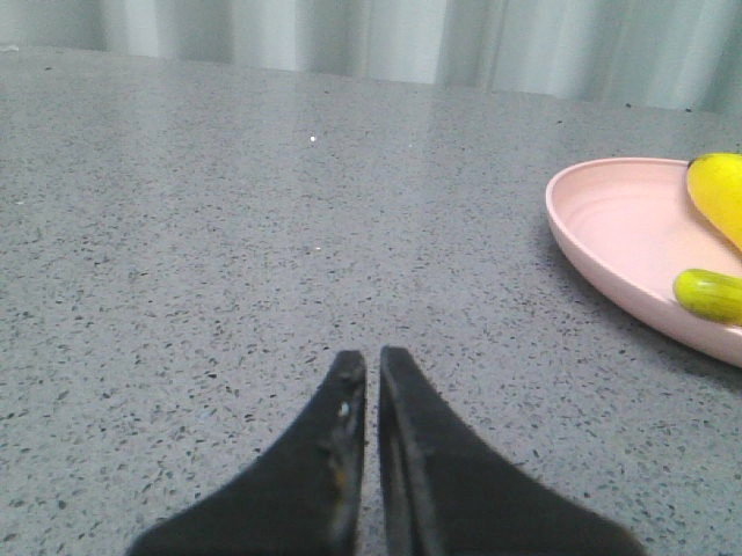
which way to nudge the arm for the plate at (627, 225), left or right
Right, judging by the image.

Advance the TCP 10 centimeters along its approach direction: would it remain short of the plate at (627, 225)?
yes

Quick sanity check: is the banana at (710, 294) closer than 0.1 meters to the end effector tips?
no

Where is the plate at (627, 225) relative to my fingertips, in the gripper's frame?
Shift 15.0 centimeters to the right, 2.8 centimeters down and 21.6 centimeters forward.

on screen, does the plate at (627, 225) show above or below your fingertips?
In the frame, the plate at (627, 225) is above the fingertips.

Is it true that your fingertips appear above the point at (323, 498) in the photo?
Yes.

